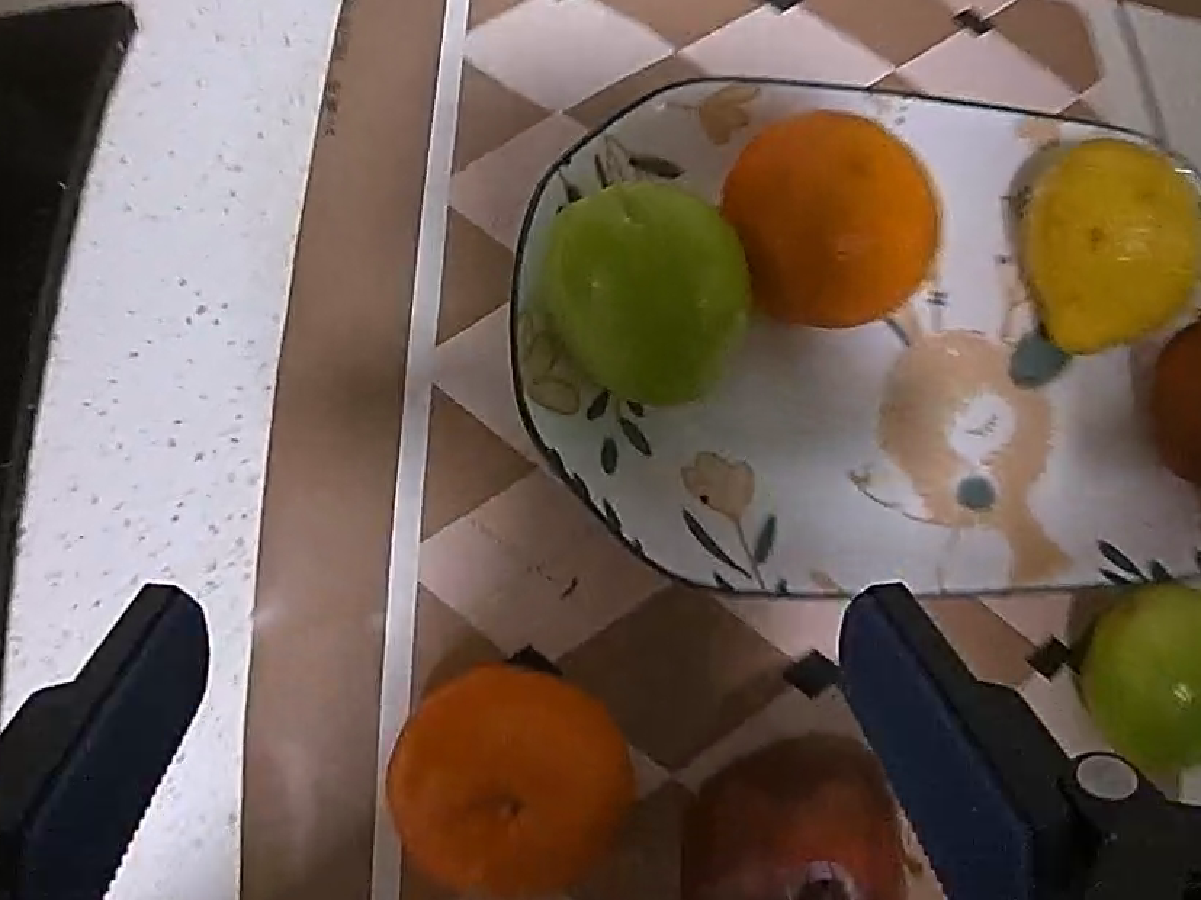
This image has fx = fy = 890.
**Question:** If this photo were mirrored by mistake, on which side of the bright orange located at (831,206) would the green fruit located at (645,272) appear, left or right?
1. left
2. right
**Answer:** 2

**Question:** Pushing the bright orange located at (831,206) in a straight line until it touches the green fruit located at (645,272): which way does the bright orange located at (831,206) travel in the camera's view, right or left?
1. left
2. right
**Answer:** 1

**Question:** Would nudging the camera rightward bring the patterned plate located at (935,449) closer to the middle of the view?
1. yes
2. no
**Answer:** 1

